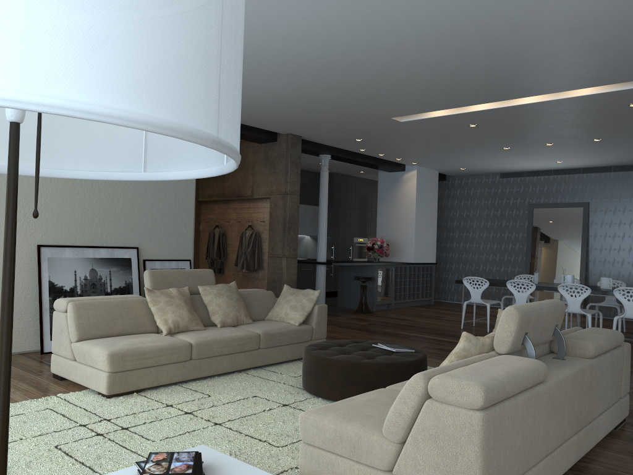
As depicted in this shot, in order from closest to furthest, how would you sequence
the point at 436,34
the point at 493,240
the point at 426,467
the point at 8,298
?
the point at 8,298, the point at 426,467, the point at 436,34, the point at 493,240

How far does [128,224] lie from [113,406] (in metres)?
3.11

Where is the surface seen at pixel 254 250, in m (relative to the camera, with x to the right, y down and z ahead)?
(-1.03, 0.21, 9.19)

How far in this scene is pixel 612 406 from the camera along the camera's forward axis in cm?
373

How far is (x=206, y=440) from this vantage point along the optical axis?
132 inches

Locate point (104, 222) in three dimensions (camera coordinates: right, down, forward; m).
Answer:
(-2.48, -0.17, 6.40)

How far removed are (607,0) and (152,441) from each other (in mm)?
4182

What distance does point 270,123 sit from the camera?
8034 mm

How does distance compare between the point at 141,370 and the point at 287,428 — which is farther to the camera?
the point at 141,370

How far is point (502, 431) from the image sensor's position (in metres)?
2.31

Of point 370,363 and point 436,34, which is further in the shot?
point 436,34

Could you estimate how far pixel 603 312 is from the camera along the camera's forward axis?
35.5 feet

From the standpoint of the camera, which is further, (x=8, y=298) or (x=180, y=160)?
(x=180, y=160)

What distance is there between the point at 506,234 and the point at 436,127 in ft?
16.8

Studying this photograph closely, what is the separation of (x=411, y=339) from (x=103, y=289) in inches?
156

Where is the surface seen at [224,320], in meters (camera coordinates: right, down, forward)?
(-0.91, 0.82, 5.43)

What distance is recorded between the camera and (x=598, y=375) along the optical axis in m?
3.41

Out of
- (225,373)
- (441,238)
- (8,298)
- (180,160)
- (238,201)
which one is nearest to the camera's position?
(8,298)

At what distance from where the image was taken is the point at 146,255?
22.4 ft

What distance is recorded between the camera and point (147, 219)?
22.4 feet

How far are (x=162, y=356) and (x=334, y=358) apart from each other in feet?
4.62

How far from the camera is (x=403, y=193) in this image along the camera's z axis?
38.8 feet

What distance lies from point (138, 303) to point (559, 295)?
9.06 meters
